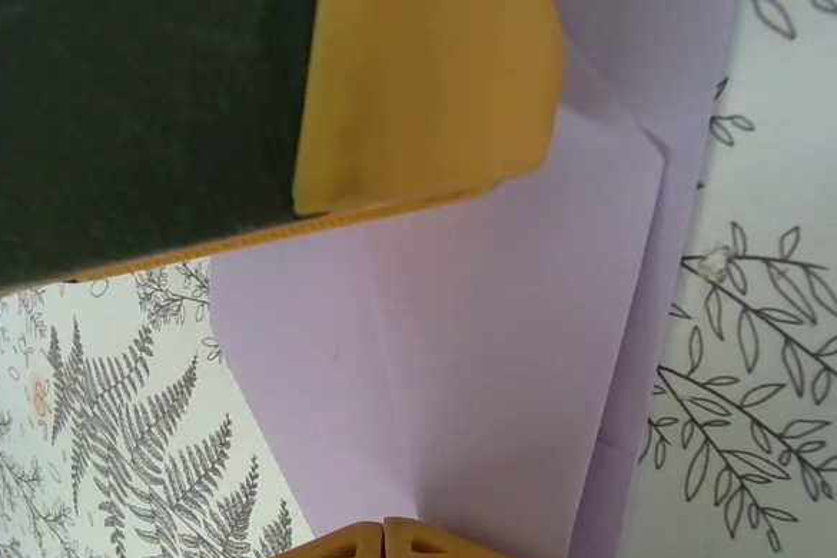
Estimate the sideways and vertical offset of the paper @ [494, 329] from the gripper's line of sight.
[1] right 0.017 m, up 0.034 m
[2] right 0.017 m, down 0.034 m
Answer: 1
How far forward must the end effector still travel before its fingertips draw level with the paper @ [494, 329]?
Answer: 0.013 m
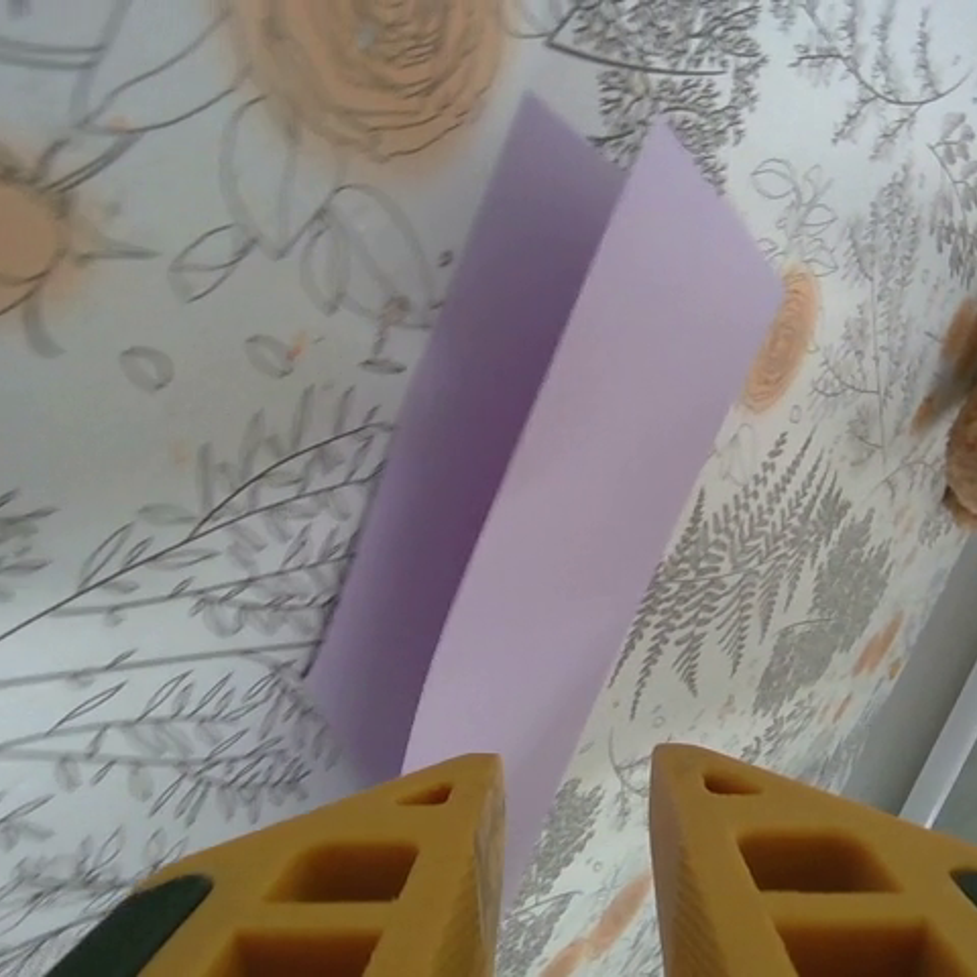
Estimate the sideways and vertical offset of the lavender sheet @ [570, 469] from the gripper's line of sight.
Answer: left 0.001 m, up 0.005 m
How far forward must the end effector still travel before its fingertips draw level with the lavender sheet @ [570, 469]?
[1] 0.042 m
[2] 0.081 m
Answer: 2
